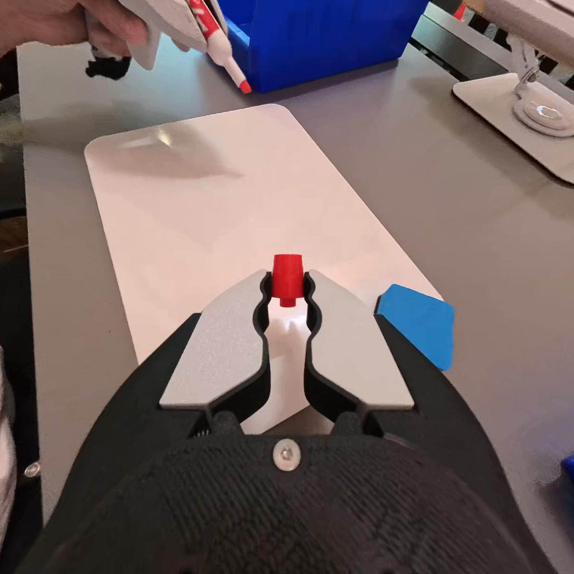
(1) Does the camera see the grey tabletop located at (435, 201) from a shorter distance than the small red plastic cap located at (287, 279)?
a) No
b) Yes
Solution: a
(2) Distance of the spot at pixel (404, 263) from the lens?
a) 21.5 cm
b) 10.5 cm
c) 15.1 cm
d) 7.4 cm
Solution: a
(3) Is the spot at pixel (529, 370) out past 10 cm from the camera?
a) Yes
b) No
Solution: a
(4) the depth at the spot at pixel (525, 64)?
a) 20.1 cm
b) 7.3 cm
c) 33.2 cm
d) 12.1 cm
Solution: c
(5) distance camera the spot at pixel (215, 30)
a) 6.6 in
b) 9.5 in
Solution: a
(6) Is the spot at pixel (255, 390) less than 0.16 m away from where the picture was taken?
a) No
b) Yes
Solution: b
